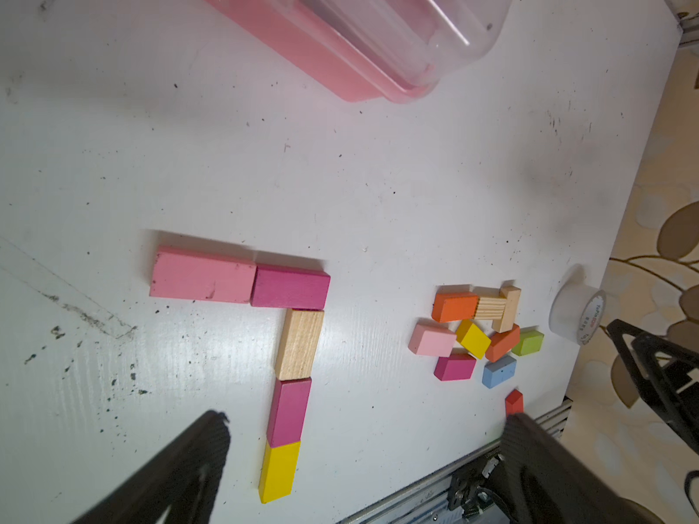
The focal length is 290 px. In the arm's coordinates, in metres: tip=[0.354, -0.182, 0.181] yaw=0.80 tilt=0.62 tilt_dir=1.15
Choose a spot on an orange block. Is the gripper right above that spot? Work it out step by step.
Orange block: pixel (454, 306)
Spot straight below the gripper: (254, 287)
Gap right in the image ≈ 0.218 m
Gap up in the image ≈ -0.065 m
Image right, in the arm's axes = (cos(yaw), sin(yaw)) = (cos(0.80), sin(0.80)) = (0.697, 0.717)
Image up, in the arm's axes = (-sin(yaw), cos(yaw)) = (-0.717, 0.697)
Move = gap right * image right + gap up * image up = 0.218 * (0.697, 0.717) + (-0.065) * (-0.717, 0.697) = (0.199, 0.111) m
Target = tip + move = (0.354, -0.182) + (0.199, 0.111) = (0.553, -0.071) m
Length of the move = sqrt(0.199^2 + 0.111^2) = 0.228 m
Lined up (within 0.02 m)? 0.228 >= 0.02, so no
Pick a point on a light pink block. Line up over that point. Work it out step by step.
Light pink block: pixel (431, 341)
Spot straight below the gripper: (254, 287)
Gap right in the image ≈ 0.186 m
Gap up in the image ≈ -0.098 m
Image right, in the arm's axes = (cos(yaw), sin(yaw)) = (cos(0.80), sin(0.80)) = (0.697, 0.717)
Image up, in the arm's axes = (-sin(yaw), cos(yaw)) = (-0.717, 0.697)
Move = gap right * image right + gap up * image up = 0.186 * (0.697, 0.717) + (-0.098) * (-0.717, 0.697) = (0.200, 0.065) m
Target = tip + move = (0.354, -0.182) + (0.200, 0.065) = (0.554, -0.117) m
Length of the move = sqrt(0.200^2 + 0.065^2) = 0.210 m
Lined up already (within 0.02 m)? 0.210 >= 0.02, so no
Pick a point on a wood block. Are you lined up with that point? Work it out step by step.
Wood block: pixel (303, 322)
Spot straight below the gripper: (254, 287)
Gap right in the image ≈ 0.036 m
Gap up in the image ≈ -0.037 m
Image right, in the arm's axes = (cos(yaw), sin(yaw)) = (cos(0.80), sin(0.80)) = (0.697, 0.717)
Image up, in the arm's axes = (-sin(yaw), cos(yaw)) = (-0.717, 0.697)
Move = gap right * image right + gap up * image up = 0.036 * (0.697, 0.717) + (-0.037) * (-0.717, 0.697) = (0.052, 0.000) m
Target = tip + move = (0.354, -0.182) + (0.052, 0.000) = (0.406, -0.182) m
Length of the move = sqrt(0.052^2 + 0.000^2) = 0.052 m
Lined up (within 0.02 m)? 0.052 >= 0.02, so no
